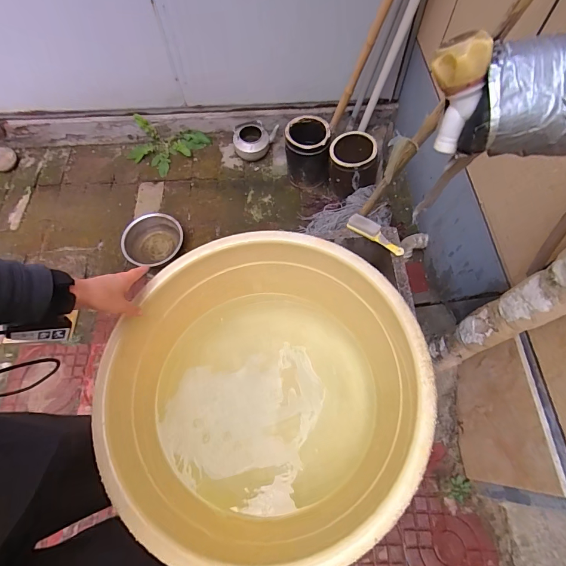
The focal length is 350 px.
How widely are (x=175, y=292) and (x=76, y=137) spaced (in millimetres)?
1385

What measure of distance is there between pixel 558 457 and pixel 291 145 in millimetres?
1190

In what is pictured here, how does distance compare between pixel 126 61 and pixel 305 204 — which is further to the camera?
pixel 126 61

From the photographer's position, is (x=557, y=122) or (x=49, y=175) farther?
(x=49, y=175)

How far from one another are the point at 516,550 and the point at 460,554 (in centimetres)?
14.3

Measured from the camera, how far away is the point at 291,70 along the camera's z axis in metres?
1.79

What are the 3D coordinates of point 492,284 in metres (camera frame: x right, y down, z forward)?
(0.525, 0.004, 0.869)

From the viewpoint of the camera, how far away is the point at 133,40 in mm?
1485

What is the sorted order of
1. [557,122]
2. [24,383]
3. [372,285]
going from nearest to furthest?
[557,122], [372,285], [24,383]

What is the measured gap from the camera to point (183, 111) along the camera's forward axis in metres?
1.52

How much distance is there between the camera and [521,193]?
767 mm

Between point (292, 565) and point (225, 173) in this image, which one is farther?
point (225, 173)

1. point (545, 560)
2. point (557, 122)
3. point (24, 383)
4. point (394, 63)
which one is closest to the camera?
point (557, 122)

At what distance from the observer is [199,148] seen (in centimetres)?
163.7

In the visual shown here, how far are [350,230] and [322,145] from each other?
0.55 m

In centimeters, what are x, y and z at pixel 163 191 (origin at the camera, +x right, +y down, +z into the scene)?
(-52.5, -40.1, 153.1)

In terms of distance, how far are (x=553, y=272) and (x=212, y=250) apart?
587 millimetres

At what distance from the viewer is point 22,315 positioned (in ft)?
1.27

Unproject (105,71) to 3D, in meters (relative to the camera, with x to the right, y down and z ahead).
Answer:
(-0.848, -1.008, 1.660)

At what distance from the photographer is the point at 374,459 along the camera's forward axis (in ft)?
1.91

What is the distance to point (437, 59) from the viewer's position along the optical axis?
0.28 m

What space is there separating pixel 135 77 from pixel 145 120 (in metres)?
0.32

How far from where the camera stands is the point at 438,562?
93.3cm
